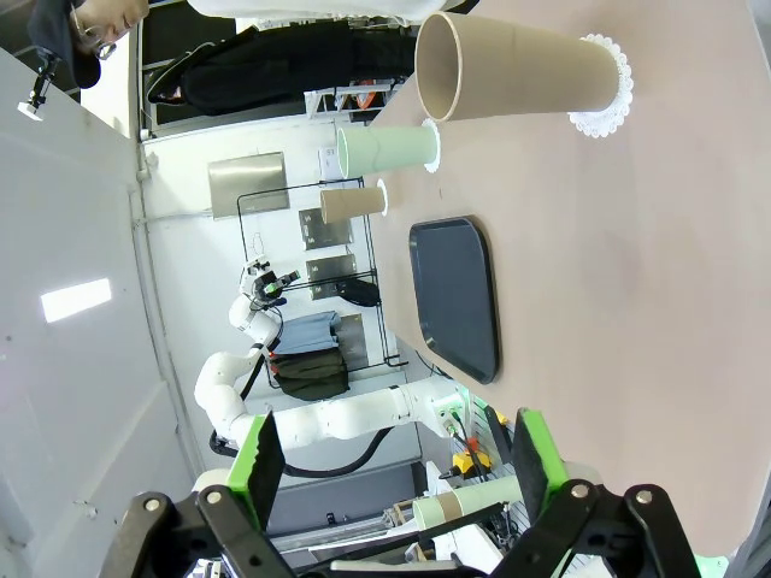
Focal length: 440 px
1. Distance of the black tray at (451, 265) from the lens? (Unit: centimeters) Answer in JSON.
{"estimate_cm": 75.2}
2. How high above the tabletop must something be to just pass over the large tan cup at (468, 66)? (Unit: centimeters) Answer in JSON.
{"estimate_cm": 16.0}
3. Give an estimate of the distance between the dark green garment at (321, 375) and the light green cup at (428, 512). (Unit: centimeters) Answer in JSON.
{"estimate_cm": 346.4}
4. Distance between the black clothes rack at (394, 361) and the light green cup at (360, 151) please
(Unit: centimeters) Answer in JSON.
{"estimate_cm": 428.6}
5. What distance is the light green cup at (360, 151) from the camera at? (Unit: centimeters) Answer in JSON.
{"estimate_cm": 66.7}
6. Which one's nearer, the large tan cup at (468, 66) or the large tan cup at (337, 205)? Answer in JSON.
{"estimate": "large tan cup at (468, 66)"}
